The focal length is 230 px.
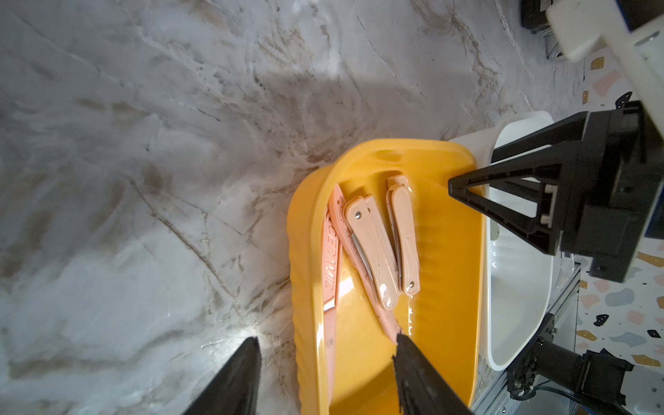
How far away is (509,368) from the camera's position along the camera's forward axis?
42.0 cm

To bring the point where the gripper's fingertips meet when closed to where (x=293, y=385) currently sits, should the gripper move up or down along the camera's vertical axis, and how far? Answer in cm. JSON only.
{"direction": "down", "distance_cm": 7.8}

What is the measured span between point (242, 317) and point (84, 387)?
8.2 cm

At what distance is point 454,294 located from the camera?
219mm

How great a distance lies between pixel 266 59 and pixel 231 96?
35mm

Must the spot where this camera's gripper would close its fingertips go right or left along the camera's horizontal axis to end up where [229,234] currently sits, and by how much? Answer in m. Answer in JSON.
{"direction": "left", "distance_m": 0.065}

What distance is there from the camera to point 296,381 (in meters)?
0.19

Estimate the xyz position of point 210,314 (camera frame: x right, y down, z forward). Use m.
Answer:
(-0.077, 0.060, 0.151)

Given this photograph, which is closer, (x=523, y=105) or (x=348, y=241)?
(x=348, y=241)

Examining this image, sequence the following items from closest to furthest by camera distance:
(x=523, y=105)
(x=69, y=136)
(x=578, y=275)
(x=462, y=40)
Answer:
(x=69, y=136) < (x=462, y=40) < (x=523, y=105) < (x=578, y=275)

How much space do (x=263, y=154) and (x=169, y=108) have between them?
0.182 ft

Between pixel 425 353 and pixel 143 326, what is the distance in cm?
24.7

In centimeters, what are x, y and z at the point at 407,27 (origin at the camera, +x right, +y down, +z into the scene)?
(7.3, -16.3, 21.5)

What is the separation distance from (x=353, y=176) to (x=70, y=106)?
0.17 meters

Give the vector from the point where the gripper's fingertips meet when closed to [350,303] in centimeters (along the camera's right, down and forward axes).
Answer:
(1.9, 2.2, 11.0)

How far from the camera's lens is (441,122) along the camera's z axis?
0.26 m

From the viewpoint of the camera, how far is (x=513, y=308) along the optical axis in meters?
0.30

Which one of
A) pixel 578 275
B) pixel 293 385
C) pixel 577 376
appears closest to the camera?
pixel 293 385

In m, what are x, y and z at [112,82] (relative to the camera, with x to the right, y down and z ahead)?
(-0.108, -0.063, 0.117)

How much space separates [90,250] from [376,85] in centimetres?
22.1

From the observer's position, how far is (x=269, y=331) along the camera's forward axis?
174 mm

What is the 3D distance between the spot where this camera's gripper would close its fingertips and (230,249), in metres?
0.09

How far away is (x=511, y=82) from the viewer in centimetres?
32.5

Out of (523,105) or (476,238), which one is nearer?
(476,238)

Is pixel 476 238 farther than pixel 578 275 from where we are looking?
No

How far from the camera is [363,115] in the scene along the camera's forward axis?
0.20m

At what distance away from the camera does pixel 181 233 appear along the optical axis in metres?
0.14
